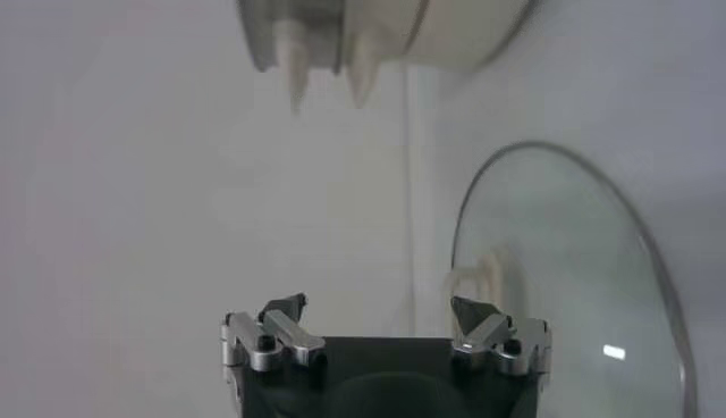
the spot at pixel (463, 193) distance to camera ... 0.429 m
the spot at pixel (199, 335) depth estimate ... 0.605 m
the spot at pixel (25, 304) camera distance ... 0.581 m
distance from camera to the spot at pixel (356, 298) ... 0.633 m
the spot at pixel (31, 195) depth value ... 0.584 m
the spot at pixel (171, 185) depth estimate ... 0.604 m
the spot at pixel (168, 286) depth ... 0.601 m
